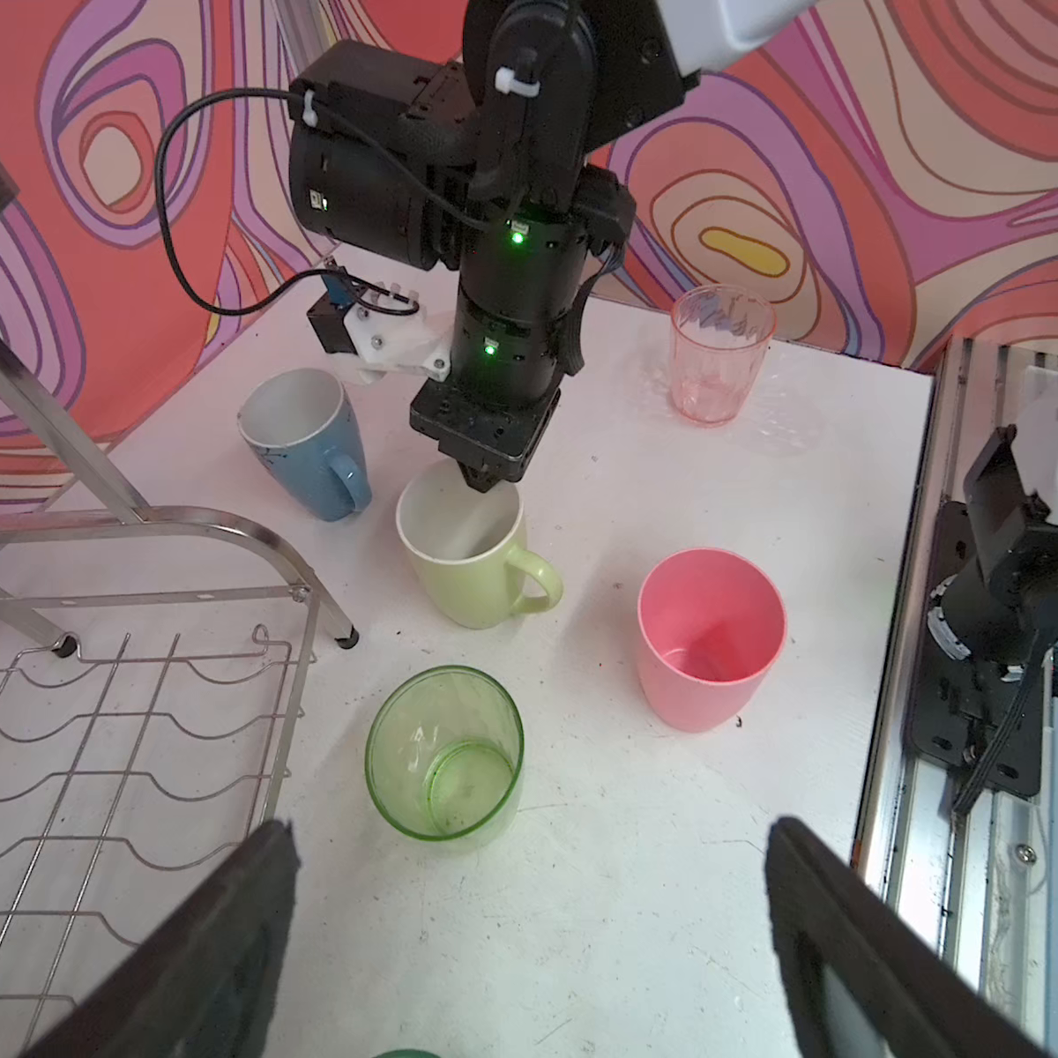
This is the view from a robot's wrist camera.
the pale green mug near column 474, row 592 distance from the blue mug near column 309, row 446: 16 centimetres
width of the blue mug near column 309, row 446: 7 centimetres
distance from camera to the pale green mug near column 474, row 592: 40 centimetres
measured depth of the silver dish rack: 41 centimetres
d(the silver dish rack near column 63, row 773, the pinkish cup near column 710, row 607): 45 centimetres
